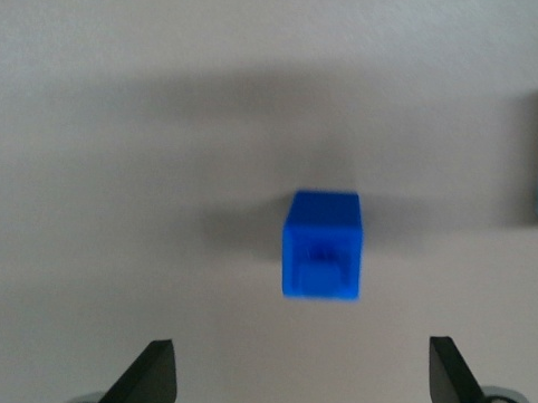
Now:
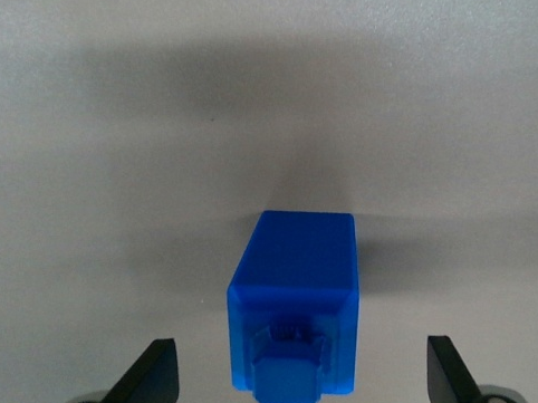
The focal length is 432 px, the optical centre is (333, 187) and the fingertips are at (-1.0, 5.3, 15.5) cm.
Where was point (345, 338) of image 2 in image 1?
[354, 260]
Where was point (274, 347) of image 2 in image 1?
[312, 260]
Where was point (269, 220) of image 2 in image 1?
[302, 195]
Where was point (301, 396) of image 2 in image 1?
[328, 290]
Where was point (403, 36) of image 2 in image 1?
[390, 71]
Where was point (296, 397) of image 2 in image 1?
[324, 291]
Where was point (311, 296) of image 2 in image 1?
[334, 233]
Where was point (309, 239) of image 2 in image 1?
[330, 206]
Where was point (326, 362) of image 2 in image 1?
[342, 274]
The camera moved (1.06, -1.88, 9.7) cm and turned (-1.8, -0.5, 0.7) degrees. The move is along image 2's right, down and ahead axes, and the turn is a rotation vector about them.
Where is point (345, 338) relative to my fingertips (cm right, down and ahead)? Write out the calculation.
Match in image 1: (354, 260)
Lens distortion: small
With the camera's turn undone = (354, 260) rotated by (1.8, 0.5, -0.7) degrees = (358, 246)
Disparity in y = 246 - 338 = -92 px
Pixels from centre = 246 - 187 = 59 px
Depth = (focal length × move down - pixels from centre × move ahead) / disparity = (432 × (-1.88) - 59 × 9.7) / (-92) = (-812.16 - 572.3) / (-92) = -1384.46 / (-92) = 15.0 cm
Right of the camera = (x - centre x) × depth / focal length = (345 - 333) × 15.0 / 432 = 0.4 cm
Down from the camera = (y - centre y) × depth / focal length = (338 - 187) × 15.0 / 432 = 5.2 cm
From the fingertips = (right, down, depth) - fingertips = (0.4, 5.2, 15.0) - (-1.0, 5.3, 15.5) = (1.4, -0.1, -0.5) cm
Would the fingertips close on that exact spot? yes
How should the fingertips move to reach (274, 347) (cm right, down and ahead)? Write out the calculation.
Match in image 1: (312, 260)
Lens distortion: small
With the camera's turn undone = (312, 260) rotated by (1.8, 0.5, -0.7) degrees = (317, 246)
Disparity in y = 246 - 347 = -101 px
Pixels from centre = 246 - 187 = 59 px
Depth = (focal length × move down - pixels from centre × move ahead) / disparity = (432 × (-1.88) - 59 × 9.7) / (-101) = (-812.16 - 572.3) / (-101) = -1384.46 / (-101) = 13.7 cm
Right of the camera = (x - centre x) × depth / focal length = (274 - 333) × 13.7 / 432 = -1.9 cm
Down from the camera = (y - centre y) × depth / focal length = (347 - 187) × 13.7 / 432 = 5.1 cm
From the fingertips = (right, down, depth) - fingertips = (-1.9, 5.1, 13.7) - (-1.0, 5.3, 15.5) = (-0.9, -0.2, -1.8) cm
Would the fingertips close on that exact spot? yes
